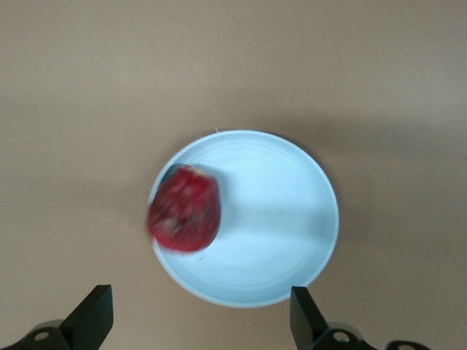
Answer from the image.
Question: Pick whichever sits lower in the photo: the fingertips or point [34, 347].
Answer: Point [34, 347].

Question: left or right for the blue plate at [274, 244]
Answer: Right.

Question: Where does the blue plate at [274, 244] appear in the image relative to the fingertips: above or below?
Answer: Above.

